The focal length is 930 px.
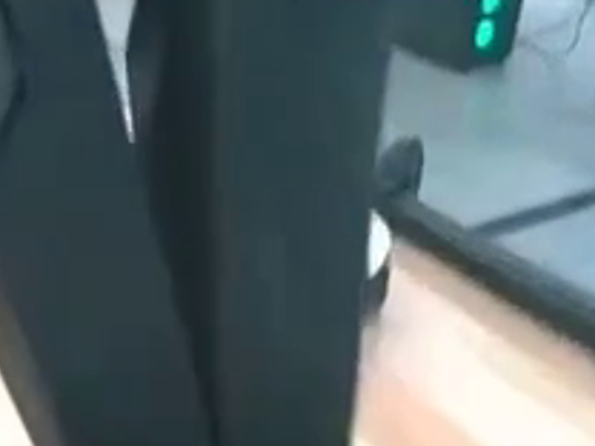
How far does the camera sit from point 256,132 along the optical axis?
6.6 centimetres

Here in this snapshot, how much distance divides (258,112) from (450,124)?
10.945 feet

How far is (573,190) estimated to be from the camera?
2945mm

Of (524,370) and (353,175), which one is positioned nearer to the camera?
(353,175)

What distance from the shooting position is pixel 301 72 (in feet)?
0.222

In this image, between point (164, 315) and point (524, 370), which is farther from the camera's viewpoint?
point (524, 370)

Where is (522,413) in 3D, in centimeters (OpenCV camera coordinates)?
(10.5, 9.3, 48.6)

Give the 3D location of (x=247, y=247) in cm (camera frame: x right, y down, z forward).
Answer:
(-0.4, 0.2, 6.5)

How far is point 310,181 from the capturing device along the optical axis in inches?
2.65

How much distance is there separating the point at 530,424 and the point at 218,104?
0.440 meters

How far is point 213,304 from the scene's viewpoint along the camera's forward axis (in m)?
0.065

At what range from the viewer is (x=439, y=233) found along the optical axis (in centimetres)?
61.7

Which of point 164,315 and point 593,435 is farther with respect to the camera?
point 593,435

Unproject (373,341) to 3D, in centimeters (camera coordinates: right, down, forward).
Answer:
(3.8, 6.4, 52.7)

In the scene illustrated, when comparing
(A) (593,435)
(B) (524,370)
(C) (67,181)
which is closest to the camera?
(C) (67,181)

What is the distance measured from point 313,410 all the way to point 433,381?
17.43 inches

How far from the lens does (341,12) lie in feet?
0.227

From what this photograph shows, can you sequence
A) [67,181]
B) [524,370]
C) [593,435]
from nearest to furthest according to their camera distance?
1. [67,181]
2. [593,435]
3. [524,370]

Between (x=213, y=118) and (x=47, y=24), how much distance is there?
1.3 cm

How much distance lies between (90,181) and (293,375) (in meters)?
0.020

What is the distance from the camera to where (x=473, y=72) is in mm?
3813

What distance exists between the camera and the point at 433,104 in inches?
138.25
